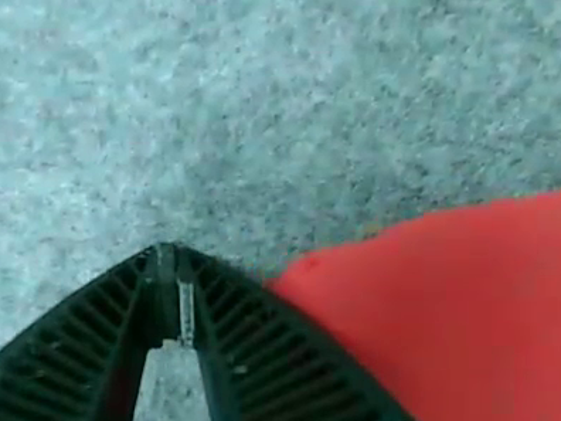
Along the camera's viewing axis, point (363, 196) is 12.5 cm out.
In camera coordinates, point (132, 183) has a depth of 11.6 cm.
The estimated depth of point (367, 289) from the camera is 12.1 cm.
